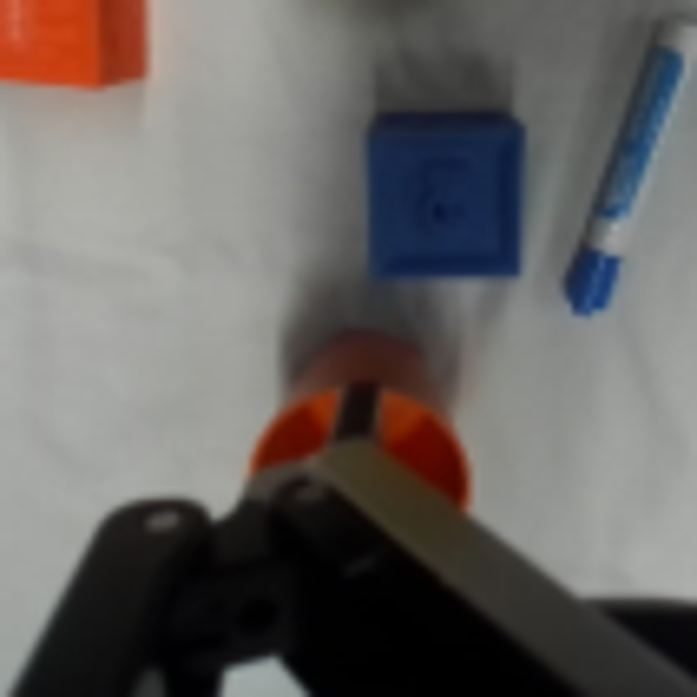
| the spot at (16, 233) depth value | 36 cm |
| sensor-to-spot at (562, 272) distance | 35 cm |
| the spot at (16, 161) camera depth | 35 cm |
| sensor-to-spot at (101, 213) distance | 35 cm |
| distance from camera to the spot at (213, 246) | 35 cm |
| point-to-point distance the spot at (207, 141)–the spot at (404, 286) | 10 cm |
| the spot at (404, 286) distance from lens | 35 cm |
